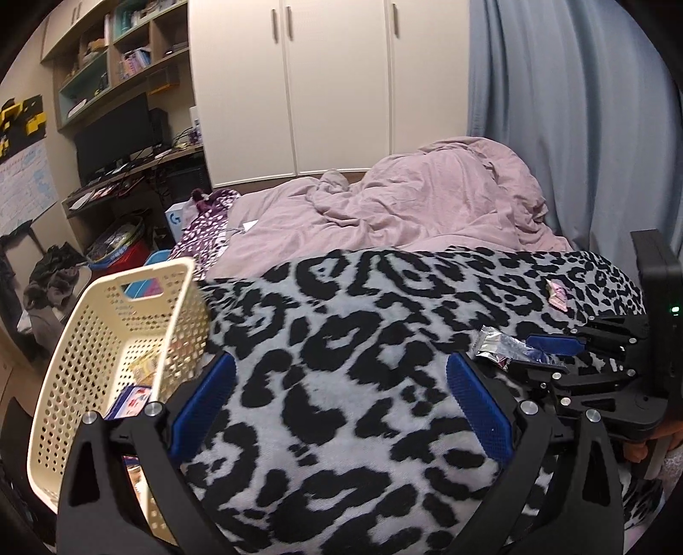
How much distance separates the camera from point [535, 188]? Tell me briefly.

71.2 cm or so.

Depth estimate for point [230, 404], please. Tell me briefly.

18.0 cm, roughly.

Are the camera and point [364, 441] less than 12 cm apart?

No

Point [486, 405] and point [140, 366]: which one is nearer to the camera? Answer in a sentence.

I'd say point [486, 405].

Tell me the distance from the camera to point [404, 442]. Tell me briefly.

Depth: 15.4 cm.

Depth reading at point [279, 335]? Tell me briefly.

23.3 cm, roughly.

